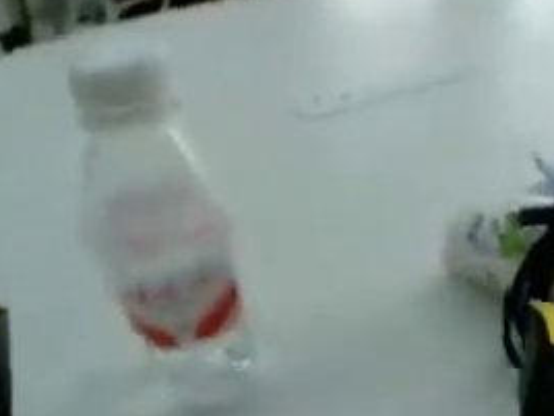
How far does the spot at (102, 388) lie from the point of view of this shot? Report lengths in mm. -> 219 millimeters.
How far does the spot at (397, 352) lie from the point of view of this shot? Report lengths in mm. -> 226 millimeters.
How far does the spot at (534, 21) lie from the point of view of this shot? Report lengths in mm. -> 653 millimeters.
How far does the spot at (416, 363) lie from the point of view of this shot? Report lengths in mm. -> 219 millimeters.
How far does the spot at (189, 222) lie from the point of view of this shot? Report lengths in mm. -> 146 millimeters.
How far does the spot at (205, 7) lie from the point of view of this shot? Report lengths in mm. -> 878 millimeters.
